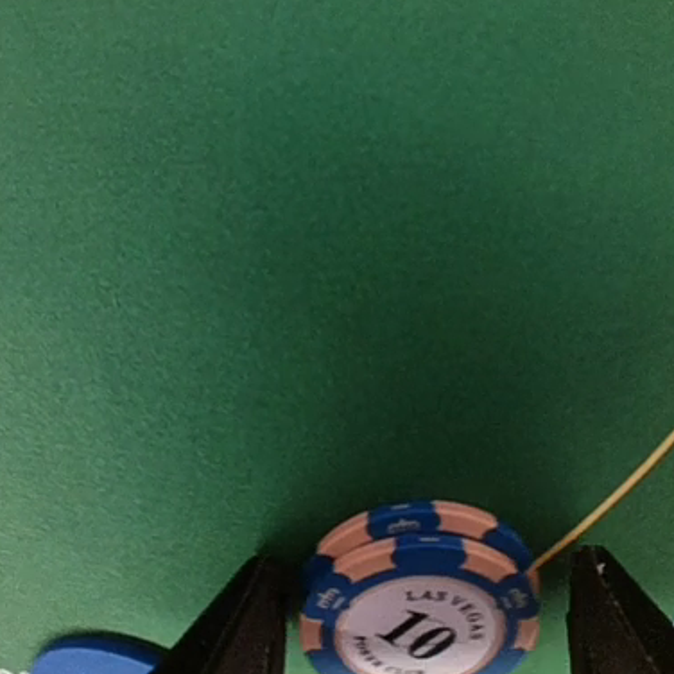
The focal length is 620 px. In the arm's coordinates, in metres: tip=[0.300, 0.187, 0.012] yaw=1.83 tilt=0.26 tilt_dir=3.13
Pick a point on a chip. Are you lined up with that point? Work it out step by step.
Chip: pixel (418, 619)
Spot straight below the gripper: (427, 586)
Gap right in the picture ≈ -0.001 m
Gap up in the picture ≈ -0.002 m
Picture right, in the arm's axes = (cos(yaw), sin(yaw)) = (cos(1.83), sin(1.83)) = (-0.256, 0.967)
Picture up, in the arm's axes = (-sin(yaw), cos(yaw)) = (-0.967, -0.256)
Move = gap right × picture right + gap up × picture up = -0.001 × (-0.256, 0.967) + (-0.002) × (-0.967, -0.256) = (0.002, 0.000) m
Target = tip + move = (0.300, 0.187) + (0.002, 0.000) = (0.302, 0.187) m
Distance to move = √(0.002² + 0.000²) = 0.002 m
Lined up (within 0.02 m)? 0.002 < 0.02, so yes
